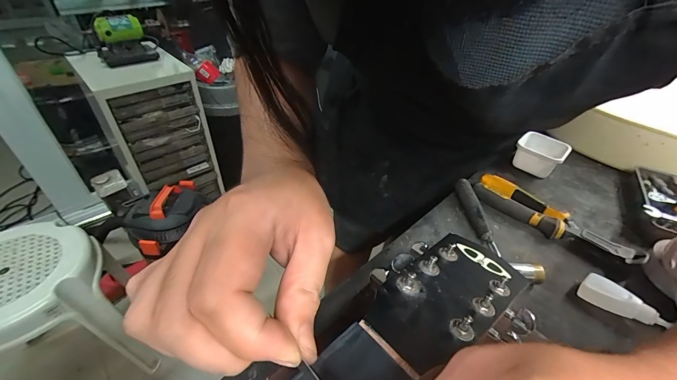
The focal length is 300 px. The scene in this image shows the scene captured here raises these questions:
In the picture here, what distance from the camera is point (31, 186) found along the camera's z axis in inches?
66.09

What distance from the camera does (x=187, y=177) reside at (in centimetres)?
113.5

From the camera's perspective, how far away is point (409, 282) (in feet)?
0.708

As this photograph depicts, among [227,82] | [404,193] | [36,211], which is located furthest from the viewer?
[36,211]

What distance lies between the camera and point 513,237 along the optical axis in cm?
42.1

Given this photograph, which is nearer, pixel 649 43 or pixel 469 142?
pixel 649 43

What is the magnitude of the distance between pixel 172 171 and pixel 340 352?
110.5cm

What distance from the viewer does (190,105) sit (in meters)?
1.016

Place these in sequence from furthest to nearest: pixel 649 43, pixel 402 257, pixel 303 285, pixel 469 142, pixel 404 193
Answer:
pixel 404 193 → pixel 469 142 → pixel 402 257 → pixel 649 43 → pixel 303 285

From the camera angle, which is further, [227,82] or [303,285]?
[227,82]

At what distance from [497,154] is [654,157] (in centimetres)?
25.2

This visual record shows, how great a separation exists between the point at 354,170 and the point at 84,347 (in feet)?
3.209

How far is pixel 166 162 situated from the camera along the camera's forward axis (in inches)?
41.30

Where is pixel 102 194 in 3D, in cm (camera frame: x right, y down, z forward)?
(-94.6, 2.0, 121.7)

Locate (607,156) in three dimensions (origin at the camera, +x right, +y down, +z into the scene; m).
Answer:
(0.493, -0.061, 0.558)

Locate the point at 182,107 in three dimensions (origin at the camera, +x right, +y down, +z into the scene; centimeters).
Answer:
(-51.6, -27.3, 101.0)

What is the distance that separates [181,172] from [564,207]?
1127 millimetres

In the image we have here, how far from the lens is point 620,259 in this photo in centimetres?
36.8

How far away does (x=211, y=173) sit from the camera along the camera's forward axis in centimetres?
118.5

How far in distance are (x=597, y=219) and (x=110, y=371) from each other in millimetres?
1328

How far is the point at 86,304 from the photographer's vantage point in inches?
28.80

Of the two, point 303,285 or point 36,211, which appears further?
point 36,211

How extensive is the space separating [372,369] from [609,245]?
1.311ft
